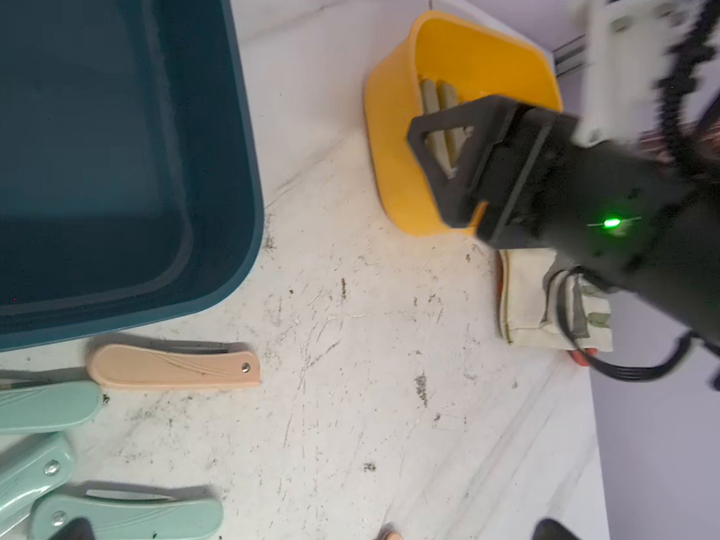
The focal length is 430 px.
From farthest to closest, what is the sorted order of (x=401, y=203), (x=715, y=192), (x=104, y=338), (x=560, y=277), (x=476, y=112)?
1. (x=560, y=277)
2. (x=401, y=203)
3. (x=476, y=112)
4. (x=104, y=338)
5. (x=715, y=192)

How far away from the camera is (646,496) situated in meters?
0.624

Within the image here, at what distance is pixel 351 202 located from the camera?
1.156 ft

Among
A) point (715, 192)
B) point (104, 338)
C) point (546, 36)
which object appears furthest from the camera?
point (546, 36)

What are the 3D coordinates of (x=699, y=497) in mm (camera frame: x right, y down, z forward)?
(436, 278, 587)

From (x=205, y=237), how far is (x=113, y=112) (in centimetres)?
8.1

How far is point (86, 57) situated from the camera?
0.230m

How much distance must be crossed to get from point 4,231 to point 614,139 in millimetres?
301

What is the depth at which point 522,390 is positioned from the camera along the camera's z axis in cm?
49.3

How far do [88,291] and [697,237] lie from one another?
0.281 metres

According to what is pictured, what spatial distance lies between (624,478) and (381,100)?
61.8 cm

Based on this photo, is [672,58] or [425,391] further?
[425,391]

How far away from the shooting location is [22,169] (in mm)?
201

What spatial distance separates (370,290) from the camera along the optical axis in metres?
0.354

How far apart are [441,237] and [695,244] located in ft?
0.798

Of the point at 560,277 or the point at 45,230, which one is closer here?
the point at 45,230

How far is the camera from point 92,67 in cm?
23.1

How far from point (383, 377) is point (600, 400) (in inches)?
18.16

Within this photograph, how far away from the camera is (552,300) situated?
1.727ft

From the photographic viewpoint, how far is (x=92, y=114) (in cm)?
22.7

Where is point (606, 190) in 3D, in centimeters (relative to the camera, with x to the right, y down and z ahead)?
(11.5, -3.4, 22.0)

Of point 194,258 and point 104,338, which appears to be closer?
point 104,338

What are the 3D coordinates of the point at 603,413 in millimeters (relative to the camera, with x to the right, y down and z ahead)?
(351, 199, 657)
